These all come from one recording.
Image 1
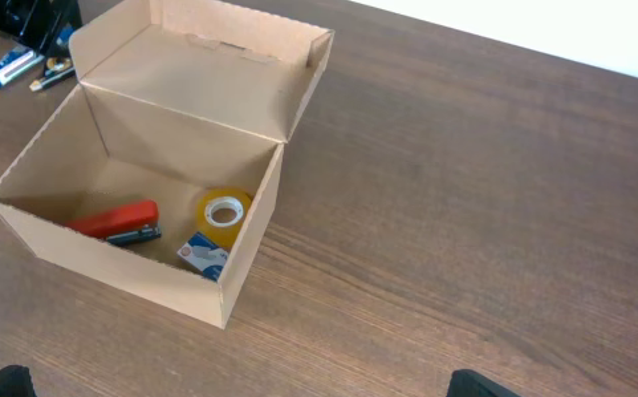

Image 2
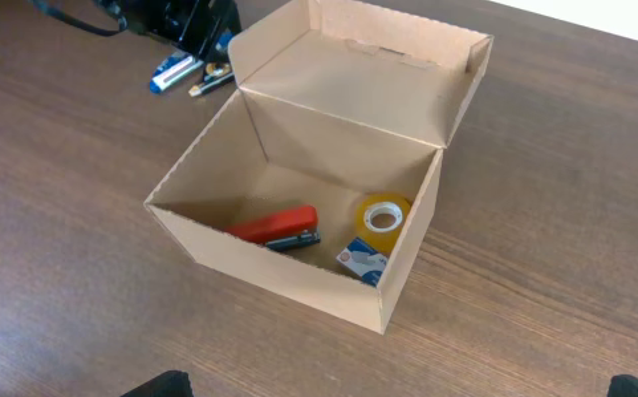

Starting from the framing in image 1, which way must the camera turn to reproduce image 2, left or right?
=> Left.
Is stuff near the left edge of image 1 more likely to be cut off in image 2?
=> No.
